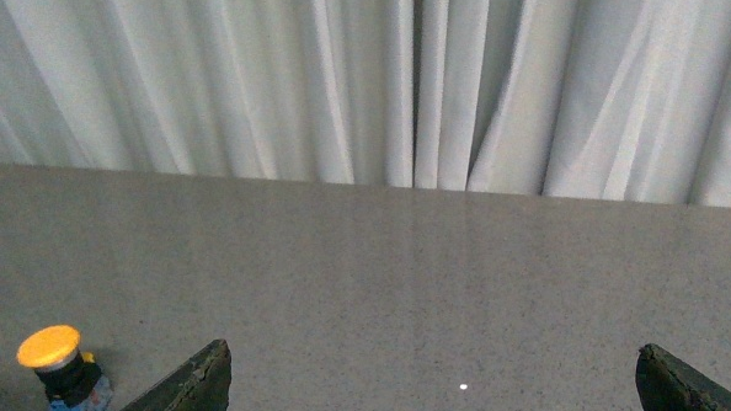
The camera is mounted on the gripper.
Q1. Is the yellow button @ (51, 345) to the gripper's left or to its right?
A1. Left.

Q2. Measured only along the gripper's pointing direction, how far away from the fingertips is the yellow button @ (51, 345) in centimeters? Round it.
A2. 17 cm.

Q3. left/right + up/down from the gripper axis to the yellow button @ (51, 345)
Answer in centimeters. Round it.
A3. Left: 24 cm, then down: 15 cm.

